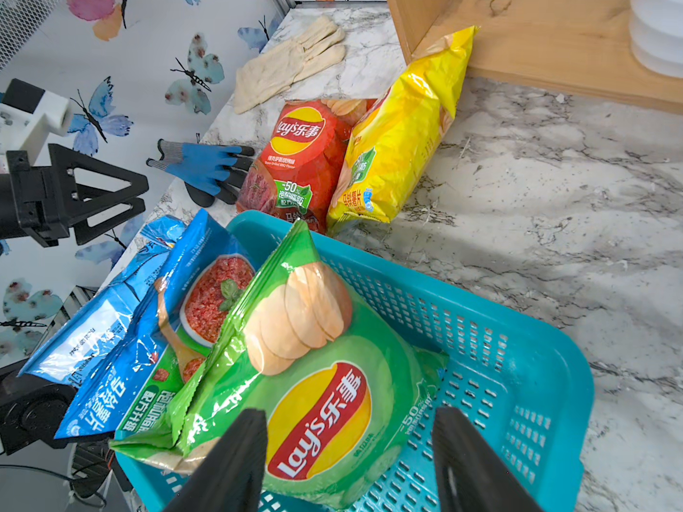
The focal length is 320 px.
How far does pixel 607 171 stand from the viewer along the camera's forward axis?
0.322m

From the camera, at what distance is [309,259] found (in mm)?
190

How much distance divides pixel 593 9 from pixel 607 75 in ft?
0.267

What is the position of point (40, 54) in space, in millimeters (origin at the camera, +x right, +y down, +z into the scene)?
(-471, -295, 495)

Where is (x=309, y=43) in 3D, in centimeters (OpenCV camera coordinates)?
(-6.1, -37.8, 60.3)

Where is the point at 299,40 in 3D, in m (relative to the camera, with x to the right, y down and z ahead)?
(-0.082, -0.393, 0.620)

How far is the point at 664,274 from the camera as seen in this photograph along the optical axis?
276 mm

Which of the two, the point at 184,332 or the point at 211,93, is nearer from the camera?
the point at 184,332

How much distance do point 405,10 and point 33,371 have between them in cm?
46.3

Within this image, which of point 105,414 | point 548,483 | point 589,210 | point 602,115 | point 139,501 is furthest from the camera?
point 139,501

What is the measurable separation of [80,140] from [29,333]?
35.1cm

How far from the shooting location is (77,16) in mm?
510

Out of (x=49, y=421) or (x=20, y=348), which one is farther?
(x=20, y=348)

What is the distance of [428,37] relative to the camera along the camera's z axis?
0.383m

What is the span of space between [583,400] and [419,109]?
0.810 feet

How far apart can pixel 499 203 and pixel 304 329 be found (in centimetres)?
27.4

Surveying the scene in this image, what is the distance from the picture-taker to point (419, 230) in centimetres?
38.3

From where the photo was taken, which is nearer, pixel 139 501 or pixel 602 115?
pixel 602 115

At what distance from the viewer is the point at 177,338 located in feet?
0.705

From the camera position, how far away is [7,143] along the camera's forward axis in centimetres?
28.9

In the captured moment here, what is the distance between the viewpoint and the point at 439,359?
30.6cm

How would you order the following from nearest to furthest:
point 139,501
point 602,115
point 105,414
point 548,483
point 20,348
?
point 548,483 → point 105,414 → point 602,115 → point 139,501 → point 20,348

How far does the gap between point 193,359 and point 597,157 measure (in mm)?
412
